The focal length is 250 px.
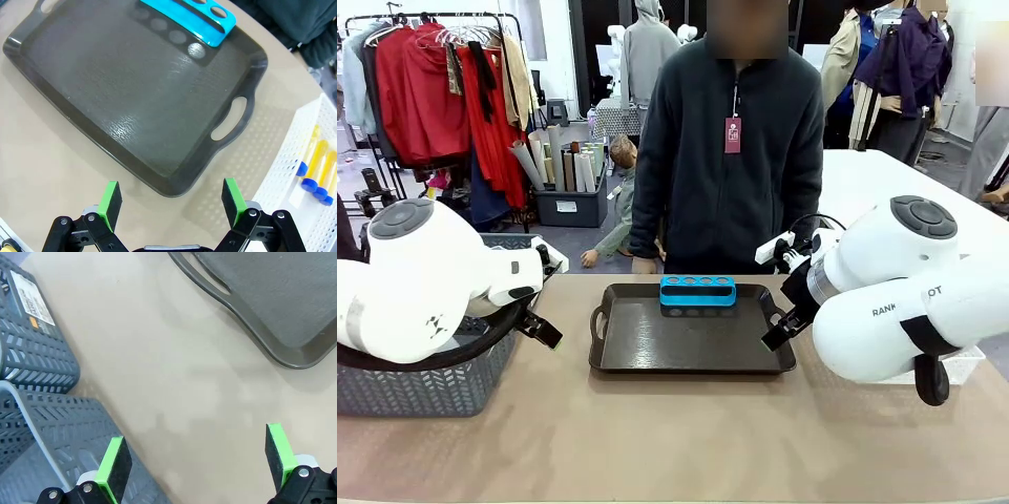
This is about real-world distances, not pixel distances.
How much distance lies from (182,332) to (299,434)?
0.157 metres

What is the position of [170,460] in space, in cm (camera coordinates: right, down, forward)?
(0.2, 8.5, 24.9)

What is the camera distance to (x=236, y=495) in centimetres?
23.0

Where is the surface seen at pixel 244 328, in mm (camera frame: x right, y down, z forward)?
(75, -48, 237)

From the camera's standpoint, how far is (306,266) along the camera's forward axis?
0.218 meters

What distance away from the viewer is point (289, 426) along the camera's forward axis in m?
0.221

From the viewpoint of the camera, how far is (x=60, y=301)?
0.973ft

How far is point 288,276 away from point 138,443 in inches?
9.32

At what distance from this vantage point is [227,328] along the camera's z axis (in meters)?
0.241

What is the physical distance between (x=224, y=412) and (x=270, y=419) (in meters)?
0.045

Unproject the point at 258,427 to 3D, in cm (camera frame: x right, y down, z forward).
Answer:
(8.7, 4.9, 22.9)

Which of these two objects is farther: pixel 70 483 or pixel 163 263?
pixel 163 263

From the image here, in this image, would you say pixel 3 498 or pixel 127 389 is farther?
pixel 3 498

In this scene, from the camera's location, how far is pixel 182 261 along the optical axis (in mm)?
218

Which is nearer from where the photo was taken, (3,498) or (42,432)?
(42,432)

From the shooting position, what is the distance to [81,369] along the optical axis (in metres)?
0.281

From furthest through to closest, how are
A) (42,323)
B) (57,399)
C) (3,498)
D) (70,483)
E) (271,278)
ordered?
(3,498) → (42,323) → (271,278) → (57,399) → (70,483)

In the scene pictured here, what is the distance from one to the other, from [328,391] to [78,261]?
1.105 feet

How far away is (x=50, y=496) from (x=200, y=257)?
0.832 feet

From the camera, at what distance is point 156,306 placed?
0.859 feet

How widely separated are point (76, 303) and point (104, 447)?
182mm

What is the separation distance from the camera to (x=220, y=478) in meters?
0.235

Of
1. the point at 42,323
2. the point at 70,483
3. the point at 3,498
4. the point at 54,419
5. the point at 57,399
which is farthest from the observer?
the point at 3,498
